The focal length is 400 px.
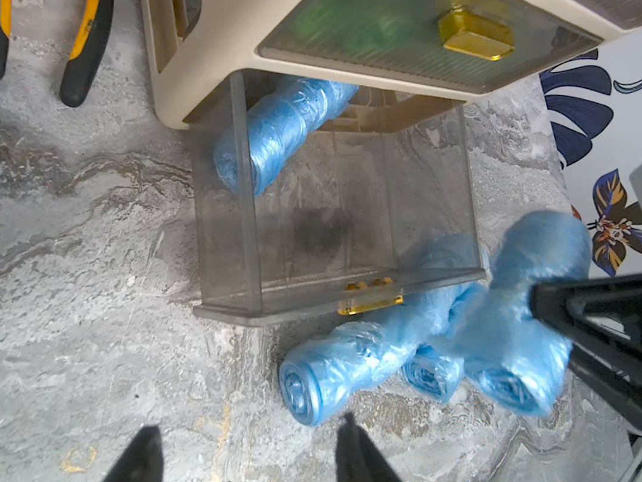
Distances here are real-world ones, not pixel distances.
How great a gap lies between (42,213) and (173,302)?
0.078 meters

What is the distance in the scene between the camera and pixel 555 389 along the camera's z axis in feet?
0.753

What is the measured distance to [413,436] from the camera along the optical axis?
1.070ft

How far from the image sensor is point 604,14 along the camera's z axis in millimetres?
182

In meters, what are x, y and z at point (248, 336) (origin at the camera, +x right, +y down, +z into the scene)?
(-0.045, 0.053, 0.240)

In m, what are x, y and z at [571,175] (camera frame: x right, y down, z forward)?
(0.370, -0.095, 0.677)

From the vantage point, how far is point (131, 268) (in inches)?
7.74

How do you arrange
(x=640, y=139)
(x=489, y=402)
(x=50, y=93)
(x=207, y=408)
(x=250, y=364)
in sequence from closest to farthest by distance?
(x=50, y=93), (x=207, y=408), (x=250, y=364), (x=489, y=402), (x=640, y=139)

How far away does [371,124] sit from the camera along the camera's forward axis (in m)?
0.331

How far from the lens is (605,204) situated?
0.651 m

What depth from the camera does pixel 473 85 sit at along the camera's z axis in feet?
0.785

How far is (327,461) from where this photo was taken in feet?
0.875

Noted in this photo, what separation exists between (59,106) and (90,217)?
0.055 m

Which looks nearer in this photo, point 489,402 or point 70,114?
point 70,114

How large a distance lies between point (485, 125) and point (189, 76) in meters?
0.395

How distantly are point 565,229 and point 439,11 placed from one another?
0.171 meters

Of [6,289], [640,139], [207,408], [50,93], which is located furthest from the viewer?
[640,139]

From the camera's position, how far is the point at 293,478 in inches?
9.75

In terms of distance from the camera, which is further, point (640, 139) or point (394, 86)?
point (640, 139)

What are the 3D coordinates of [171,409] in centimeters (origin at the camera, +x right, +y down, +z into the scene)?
(-7.9, 8.2, 20.2)

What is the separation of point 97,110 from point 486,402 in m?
0.390

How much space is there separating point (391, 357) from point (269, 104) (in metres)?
0.164

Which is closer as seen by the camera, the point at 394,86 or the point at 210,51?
the point at 210,51
